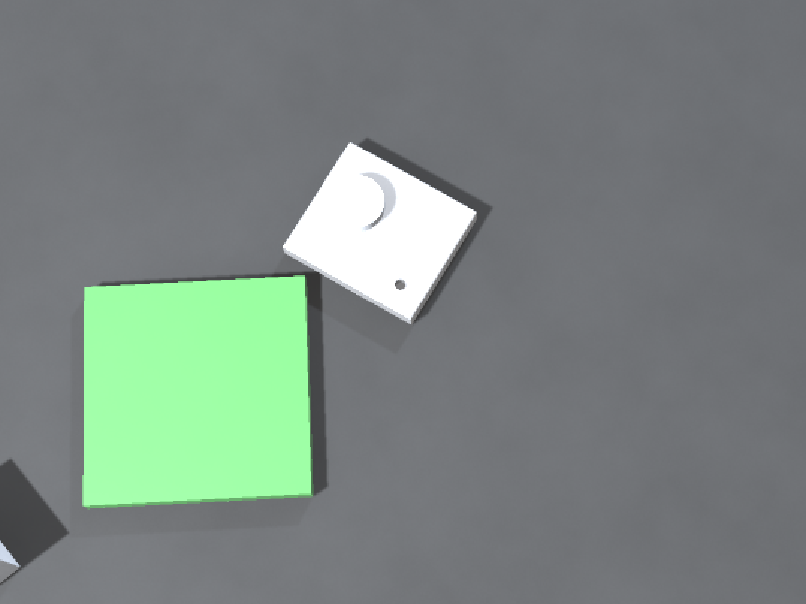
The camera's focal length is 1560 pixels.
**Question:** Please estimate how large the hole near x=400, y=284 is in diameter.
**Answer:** roughly 0.2 in

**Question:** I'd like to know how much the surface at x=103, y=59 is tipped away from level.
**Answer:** roughly 0°

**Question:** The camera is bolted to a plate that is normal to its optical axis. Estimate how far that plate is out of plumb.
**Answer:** roughly 74°

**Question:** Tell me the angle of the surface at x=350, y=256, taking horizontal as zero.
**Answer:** roughly 0°

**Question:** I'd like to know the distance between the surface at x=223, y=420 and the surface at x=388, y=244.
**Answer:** roughly 4.3 in

